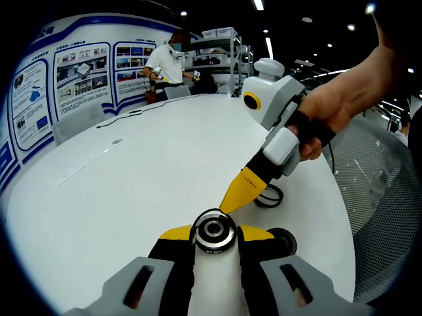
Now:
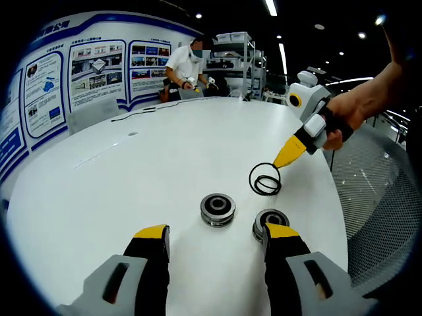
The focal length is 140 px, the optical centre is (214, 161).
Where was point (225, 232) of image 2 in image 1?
[226, 257]
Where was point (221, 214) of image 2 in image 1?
[219, 241]
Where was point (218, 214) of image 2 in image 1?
[216, 241]
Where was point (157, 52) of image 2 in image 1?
[142, 53]
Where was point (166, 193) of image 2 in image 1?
[155, 215]
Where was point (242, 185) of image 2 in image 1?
hidden
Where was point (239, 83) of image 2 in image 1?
[226, 79]
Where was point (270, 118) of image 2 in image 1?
hidden
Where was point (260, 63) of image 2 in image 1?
[246, 58]
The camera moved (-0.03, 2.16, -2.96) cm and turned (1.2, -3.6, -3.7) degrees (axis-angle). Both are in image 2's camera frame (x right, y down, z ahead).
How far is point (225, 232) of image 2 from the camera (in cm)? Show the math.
Match in image 1: (226, 257)
Lens distortion: too large to triangulate
Depth by eye ≈ 14.7 cm
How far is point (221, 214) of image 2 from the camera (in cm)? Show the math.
Match in image 1: (219, 241)
Lens distortion: too large to triangulate
Depth by eye ≈ 14.9 cm
